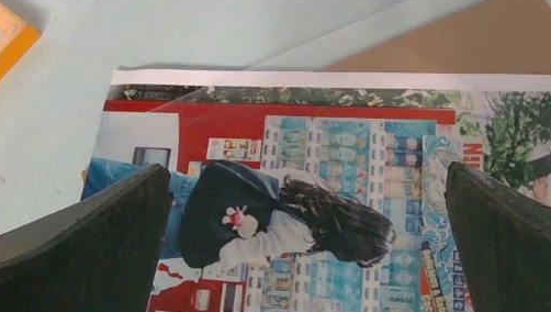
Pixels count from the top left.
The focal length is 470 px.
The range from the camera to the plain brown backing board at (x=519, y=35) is 36 centimetres.
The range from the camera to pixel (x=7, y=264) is 8 centimetres.
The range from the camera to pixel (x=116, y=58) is 43 centimetres.
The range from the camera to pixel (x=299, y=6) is 41 centimetres.
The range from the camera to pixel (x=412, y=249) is 33 centimetres.
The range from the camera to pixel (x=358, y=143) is 36 centimetres.
